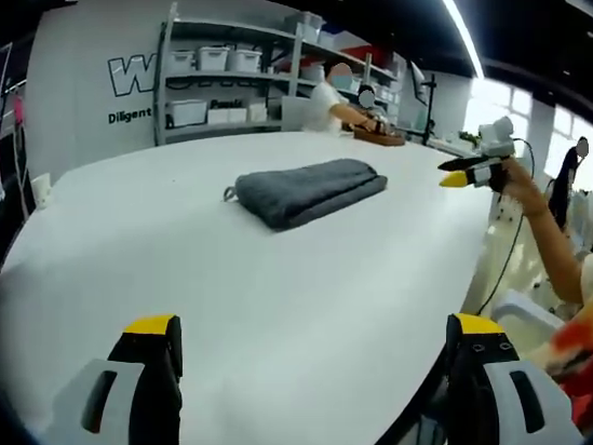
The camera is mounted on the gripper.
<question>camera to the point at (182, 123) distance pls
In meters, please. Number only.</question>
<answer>1.989</answer>
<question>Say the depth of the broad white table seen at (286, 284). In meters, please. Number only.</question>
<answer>0.249</answer>
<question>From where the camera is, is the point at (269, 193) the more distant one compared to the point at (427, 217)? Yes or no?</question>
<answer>no</answer>
